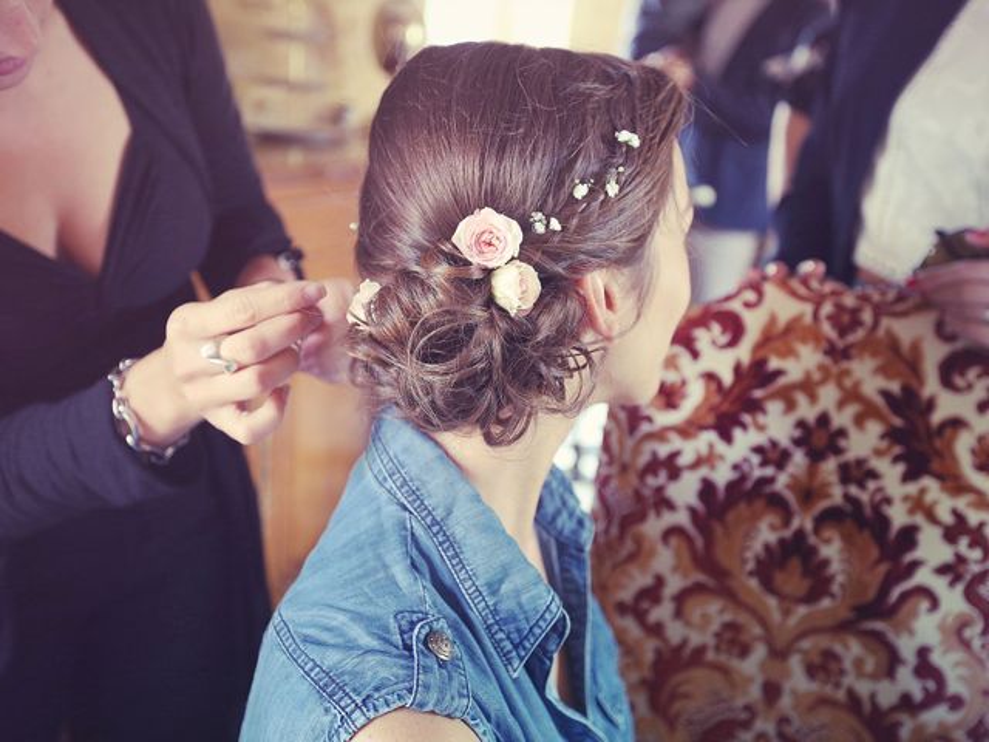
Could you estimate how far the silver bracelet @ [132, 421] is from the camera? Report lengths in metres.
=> 0.693 metres, roughly.
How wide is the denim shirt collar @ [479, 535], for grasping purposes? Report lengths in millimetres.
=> About 94 millimetres.
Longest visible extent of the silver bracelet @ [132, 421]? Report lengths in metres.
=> My estimate is 0.062 metres.
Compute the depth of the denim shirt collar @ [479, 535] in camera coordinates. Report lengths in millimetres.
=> Its depth is about 769 millimetres.
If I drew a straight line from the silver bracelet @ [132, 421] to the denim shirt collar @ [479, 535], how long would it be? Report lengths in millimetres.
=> About 230 millimetres apart.
